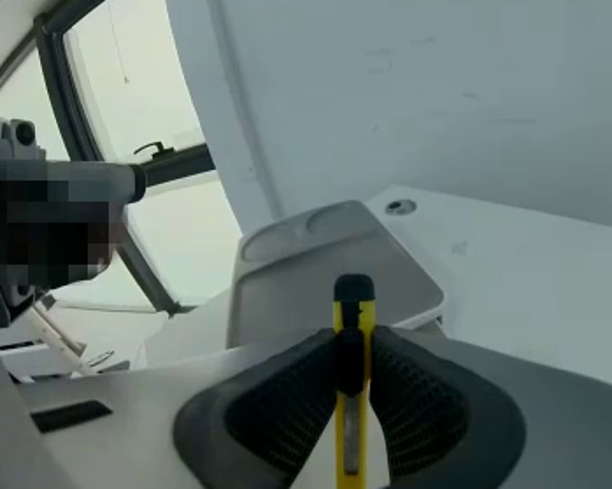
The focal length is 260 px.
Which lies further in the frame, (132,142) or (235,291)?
(132,142)

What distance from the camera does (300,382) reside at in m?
0.090

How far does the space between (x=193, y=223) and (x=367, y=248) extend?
1.094m

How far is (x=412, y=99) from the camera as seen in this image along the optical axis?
0.496 metres

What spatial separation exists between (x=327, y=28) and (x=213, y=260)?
3.719 feet

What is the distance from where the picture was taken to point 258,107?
586 millimetres

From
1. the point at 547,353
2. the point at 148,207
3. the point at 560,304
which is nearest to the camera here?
the point at 547,353

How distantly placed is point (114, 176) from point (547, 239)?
49.0cm

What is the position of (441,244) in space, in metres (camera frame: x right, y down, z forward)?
(0.207, 0.005, 0.377)

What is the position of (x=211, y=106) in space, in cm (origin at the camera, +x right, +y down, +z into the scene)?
(-23.3, -31.3, 56.6)

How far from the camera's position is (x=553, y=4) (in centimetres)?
27.2

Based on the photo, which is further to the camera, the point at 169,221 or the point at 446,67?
the point at 169,221

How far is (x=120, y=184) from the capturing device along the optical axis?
5.50 inches

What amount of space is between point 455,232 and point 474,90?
0.353m

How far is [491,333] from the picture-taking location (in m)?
0.234

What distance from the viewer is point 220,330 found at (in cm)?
39.0

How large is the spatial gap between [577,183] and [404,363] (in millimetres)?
828

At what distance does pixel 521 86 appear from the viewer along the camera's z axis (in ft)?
1.333

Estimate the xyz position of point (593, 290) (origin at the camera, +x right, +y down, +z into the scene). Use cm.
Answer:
(33.0, 7.2, 20.4)

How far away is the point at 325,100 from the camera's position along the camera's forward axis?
544 mm

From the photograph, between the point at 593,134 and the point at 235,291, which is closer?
the point at 235,291

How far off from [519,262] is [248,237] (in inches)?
15.49

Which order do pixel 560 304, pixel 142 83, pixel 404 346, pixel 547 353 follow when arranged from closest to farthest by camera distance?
pixel 404 346 → pixel 547 353 → pixel 560 304 → pixel 142 83
